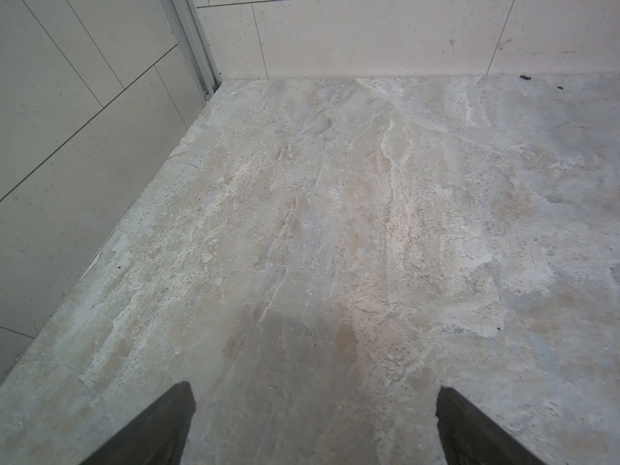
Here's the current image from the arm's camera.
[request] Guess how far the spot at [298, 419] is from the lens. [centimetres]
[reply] 14.1 centimetres.
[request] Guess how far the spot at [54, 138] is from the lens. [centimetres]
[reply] 24.4 centimetres.
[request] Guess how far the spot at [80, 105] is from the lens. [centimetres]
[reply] 26.3 centimetres.
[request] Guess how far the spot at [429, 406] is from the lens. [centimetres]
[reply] 13.5 centimetres.
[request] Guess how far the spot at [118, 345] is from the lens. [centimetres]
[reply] 18.2 centimetres.
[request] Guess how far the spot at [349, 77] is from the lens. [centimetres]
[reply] 35.6 centimetres.
